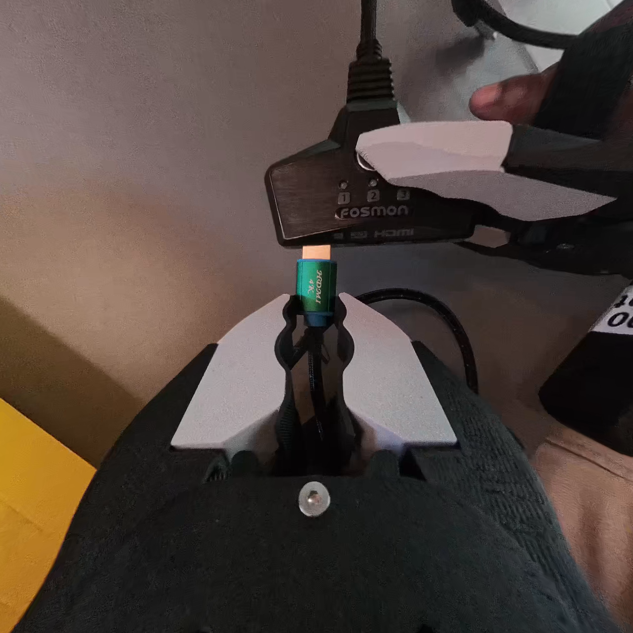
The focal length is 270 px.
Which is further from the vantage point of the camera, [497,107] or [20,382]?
[20,382]

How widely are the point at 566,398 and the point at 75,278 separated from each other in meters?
0.278

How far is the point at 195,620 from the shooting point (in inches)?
1.46

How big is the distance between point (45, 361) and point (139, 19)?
23.7cm

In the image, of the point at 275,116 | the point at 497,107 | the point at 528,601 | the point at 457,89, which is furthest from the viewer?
the point at 457,89

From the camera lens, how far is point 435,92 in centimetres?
21.2

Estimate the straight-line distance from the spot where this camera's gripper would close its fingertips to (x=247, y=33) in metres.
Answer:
0.210

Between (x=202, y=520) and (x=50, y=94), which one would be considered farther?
(x=50, y=94)

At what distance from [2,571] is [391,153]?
0.654ft

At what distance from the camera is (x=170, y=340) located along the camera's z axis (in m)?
0.168

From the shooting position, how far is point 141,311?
0.547ft

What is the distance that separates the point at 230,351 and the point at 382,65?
0.136 m

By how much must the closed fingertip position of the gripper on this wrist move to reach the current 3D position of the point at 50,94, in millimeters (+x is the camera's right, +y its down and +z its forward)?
(-170, -133, 27)

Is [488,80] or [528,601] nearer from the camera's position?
[528,601]

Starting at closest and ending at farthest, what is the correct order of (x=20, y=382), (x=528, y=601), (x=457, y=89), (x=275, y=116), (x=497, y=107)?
1. (x=528, y=601)
2. (x=497, y=107)
3. (x=20, y=382)
4. (x=275, y=116)
5. (x=457, y=89)

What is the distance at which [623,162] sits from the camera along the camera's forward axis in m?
0.079

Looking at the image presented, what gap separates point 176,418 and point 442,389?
7.3 centimetres

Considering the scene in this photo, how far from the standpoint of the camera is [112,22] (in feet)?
0.594

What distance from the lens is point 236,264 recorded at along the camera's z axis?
17.8 centimetres

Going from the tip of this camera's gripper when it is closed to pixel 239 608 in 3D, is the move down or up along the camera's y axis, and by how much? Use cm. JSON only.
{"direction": "down", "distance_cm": 5.1}

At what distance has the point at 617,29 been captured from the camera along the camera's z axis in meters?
0.088

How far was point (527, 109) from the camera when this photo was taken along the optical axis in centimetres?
10.0

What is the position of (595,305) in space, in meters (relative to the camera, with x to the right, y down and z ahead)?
(0.225, -0.009, 0.214)

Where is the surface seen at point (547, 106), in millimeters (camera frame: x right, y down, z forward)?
(84, -77, 97)

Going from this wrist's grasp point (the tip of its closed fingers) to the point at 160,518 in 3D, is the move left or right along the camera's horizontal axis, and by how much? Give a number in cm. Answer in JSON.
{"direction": "left", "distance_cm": 2.7}

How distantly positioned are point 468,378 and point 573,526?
119mm

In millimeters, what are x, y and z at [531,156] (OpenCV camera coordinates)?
(71, -53, 87)
